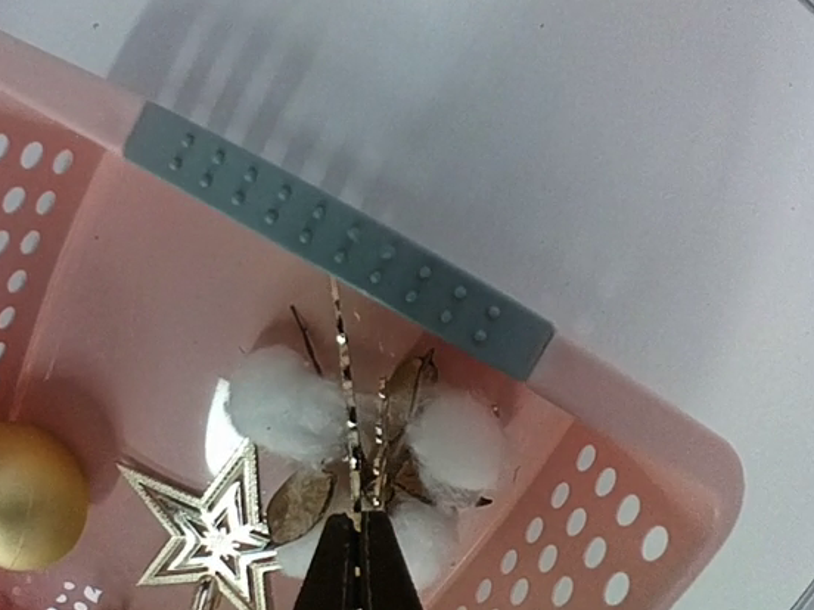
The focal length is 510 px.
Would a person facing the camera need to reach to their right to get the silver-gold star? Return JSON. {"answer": "yes"}
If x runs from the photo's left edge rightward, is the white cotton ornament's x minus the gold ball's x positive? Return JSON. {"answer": "yes"}
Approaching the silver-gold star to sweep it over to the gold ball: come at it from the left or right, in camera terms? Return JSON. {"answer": "right"}
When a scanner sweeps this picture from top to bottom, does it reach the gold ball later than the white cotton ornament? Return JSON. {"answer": "yes"}
